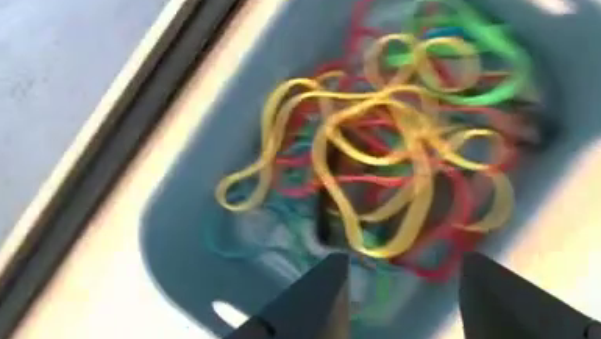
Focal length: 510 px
Operator: Checking: how far is pixel <386, 153> from pixel <96, 135> (inches)?
Robot: 6.4
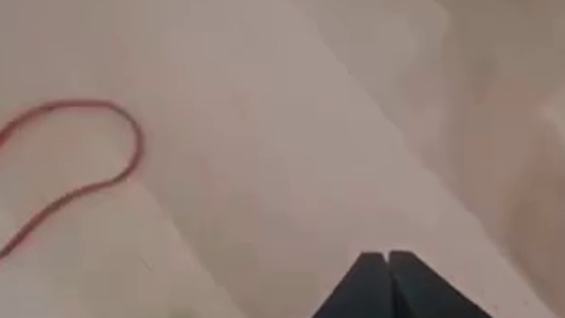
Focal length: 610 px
Operator: Checking: how far is pixel <23, 86> from pixel <221, 281> (inches)?
Robot: 4.5
